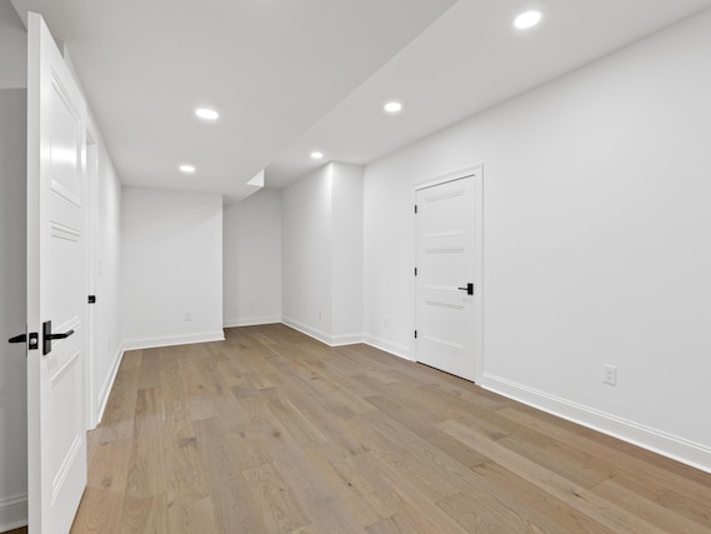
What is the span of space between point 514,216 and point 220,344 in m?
4.27

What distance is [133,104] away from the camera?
2428mm

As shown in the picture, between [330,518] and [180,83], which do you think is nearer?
[330,518]

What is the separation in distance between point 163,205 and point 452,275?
13.6 feet

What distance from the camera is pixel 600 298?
2.50 meters

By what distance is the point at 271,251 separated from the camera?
7071 mm

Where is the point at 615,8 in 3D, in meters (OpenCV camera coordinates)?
(1.45, -1.44, 1.98)

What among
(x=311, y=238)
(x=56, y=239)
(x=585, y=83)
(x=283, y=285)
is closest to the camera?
(x=56, y=239)

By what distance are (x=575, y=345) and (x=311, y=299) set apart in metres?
3.88

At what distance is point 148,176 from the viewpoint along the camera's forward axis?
175 inches

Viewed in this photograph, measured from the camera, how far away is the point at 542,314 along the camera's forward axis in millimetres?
2860

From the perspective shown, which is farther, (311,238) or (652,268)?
(311,238)

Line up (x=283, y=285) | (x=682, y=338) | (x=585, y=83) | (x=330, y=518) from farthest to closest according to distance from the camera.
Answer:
1. (x=283, y=285)
2. (x=585, y=83)
3. (x=682, y=338)
4. (x=330, y=518)

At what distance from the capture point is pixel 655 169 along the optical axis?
2.23m

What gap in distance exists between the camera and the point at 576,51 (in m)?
2.39

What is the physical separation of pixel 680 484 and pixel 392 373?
237 cm

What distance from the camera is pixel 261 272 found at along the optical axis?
6984 mm

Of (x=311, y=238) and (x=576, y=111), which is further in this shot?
(x=311, y=238)

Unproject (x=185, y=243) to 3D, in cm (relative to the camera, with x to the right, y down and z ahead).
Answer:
(-251, -35, 535)

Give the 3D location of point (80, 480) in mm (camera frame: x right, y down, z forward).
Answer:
(-1356, 1056, 1796)

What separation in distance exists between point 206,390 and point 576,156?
3.68 m

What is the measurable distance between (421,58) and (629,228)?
180cm

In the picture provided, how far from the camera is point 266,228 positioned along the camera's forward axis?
700 centimetres
